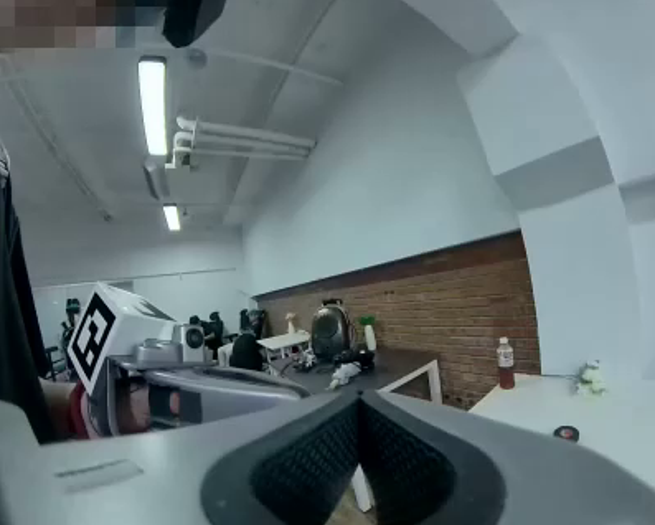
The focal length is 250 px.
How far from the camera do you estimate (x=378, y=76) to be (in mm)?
1544

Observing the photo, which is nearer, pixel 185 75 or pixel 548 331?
pixel 548 331

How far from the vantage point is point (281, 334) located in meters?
4.178

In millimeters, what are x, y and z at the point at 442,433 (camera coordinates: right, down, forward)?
(35, 54, 63)

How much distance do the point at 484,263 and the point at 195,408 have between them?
1383 mm

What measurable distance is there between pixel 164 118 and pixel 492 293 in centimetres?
268.8

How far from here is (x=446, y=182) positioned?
1.193 m

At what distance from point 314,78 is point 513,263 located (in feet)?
6.867

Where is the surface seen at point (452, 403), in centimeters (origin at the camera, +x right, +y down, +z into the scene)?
(80.9, 94.3, 137.4)

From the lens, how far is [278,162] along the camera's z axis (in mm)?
3161

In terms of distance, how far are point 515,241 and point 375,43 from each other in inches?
69.30

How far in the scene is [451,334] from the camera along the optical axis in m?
1.379

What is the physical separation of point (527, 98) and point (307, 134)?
7.354ft

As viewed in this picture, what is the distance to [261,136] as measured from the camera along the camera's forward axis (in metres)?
2.169

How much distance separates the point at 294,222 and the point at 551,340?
105.59 inches

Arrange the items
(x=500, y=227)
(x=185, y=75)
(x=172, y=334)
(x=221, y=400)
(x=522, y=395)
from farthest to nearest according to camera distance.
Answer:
(x=185, y=75) → (x=500, y=227) → (x=522, y=395) → (x=172, y=334) → (x=221, y=400)

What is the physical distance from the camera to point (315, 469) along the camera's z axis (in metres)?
0.071

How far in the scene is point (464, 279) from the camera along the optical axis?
1.284 m

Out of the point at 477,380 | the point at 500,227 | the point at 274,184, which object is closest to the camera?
the point at 500,227

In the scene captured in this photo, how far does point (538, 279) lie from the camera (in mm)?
784

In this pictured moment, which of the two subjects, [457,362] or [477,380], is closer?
[477,380]

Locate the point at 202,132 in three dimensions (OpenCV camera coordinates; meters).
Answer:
(-1.096, -1.102, 1.935)
